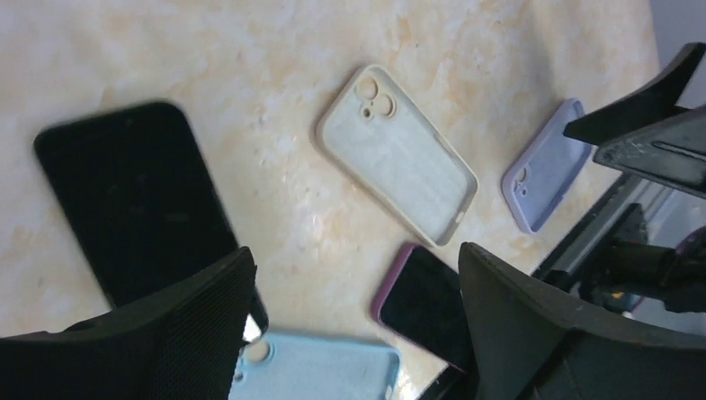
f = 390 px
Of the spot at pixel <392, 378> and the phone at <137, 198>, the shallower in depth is the phone at <137, 198>.
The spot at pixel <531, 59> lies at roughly 38.7 cm from the camera.
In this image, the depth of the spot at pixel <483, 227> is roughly 36.4 cm.
